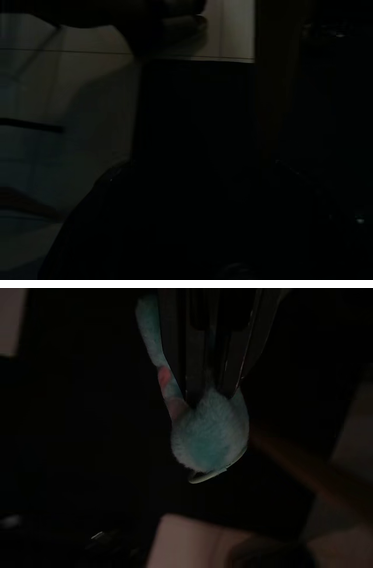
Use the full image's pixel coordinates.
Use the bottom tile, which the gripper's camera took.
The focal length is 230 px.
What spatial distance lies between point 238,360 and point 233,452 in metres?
0.036

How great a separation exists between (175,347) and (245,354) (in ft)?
0.079

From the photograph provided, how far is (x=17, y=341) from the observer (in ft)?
1.832

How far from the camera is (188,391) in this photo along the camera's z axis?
8.9cm

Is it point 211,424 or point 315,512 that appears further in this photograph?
point 315,512

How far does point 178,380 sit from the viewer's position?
0.088 metres

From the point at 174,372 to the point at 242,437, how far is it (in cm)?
3.8

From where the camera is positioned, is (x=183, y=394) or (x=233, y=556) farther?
(x=233, y=556)

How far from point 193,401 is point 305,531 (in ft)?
3.011

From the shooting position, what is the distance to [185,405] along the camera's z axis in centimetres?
9.3

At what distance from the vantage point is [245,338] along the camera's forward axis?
75mm

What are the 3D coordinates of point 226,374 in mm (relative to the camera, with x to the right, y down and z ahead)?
(15, -21, 85)

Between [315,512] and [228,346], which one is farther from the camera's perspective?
[315,512]

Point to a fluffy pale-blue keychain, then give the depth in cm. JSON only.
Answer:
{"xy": [209, 434], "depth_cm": 8.6}

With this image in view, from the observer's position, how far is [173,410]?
0.096 m

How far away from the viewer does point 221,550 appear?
80.4cm

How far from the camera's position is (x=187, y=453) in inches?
3.48

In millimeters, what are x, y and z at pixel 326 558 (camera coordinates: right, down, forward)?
(523, 473, 856)
